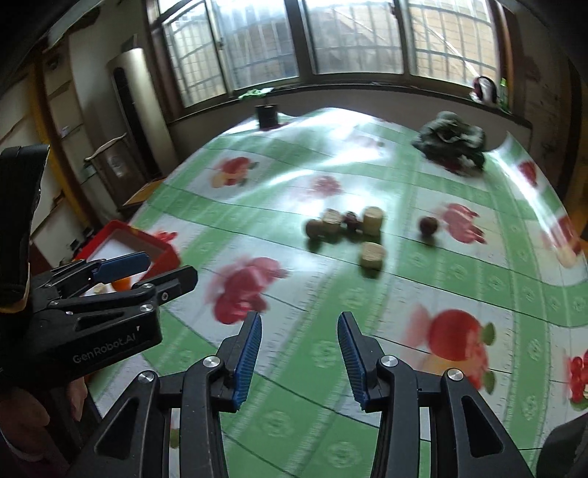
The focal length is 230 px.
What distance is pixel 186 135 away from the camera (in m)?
1.62

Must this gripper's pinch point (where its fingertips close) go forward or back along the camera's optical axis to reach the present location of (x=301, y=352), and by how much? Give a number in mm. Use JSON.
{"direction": "forward", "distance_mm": 43}

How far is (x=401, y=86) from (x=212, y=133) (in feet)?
4.62

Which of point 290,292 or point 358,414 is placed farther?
point 290,292

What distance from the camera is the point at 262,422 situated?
13.6cm

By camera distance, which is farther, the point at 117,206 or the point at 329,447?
the point at 117,206

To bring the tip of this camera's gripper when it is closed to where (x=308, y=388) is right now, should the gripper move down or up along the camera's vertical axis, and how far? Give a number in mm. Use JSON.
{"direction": "down", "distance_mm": 59}

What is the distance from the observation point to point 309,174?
0.38 m

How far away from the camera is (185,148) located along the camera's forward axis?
67.41 inches

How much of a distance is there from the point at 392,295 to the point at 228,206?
0.29m

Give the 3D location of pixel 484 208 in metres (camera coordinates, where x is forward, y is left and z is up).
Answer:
(0.256, -0.295, 0.083)

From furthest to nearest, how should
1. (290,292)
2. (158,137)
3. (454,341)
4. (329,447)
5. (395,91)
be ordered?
1. (158,137)
2. (395,91)
3. (290,292)
4. (454,341)
5. (329,447)

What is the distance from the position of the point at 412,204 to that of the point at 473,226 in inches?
3.72

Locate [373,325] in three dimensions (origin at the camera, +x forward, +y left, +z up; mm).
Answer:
(177, -65, -54)

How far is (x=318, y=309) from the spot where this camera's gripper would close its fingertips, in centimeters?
7.1

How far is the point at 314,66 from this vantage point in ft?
3.42

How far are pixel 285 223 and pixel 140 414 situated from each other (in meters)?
0.27

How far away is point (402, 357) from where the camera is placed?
0.15 meters

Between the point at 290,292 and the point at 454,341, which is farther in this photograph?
the point at 290,292

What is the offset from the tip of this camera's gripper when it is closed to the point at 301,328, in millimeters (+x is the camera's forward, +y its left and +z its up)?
(58, -4, -21)

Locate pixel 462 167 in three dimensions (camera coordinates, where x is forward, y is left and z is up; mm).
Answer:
(353, -352, 199)

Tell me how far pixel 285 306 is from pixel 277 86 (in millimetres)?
1610

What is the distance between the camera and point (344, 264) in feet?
0.75

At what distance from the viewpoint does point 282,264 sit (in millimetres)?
243

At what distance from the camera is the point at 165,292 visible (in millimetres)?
120

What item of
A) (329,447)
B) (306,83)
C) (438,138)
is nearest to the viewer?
(329,447)

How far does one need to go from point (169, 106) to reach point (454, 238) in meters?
2.29
